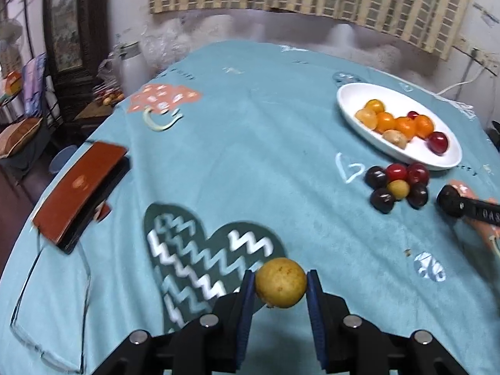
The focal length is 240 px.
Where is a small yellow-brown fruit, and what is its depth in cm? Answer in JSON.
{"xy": [280, 280], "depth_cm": 10.4}
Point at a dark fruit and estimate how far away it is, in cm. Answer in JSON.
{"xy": [380, 198], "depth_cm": 25.1}
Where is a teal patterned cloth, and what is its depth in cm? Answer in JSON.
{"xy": [257, 175], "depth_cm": 26.9}
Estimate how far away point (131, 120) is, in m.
0.281
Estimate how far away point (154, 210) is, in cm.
20.6
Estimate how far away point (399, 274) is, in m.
0.219
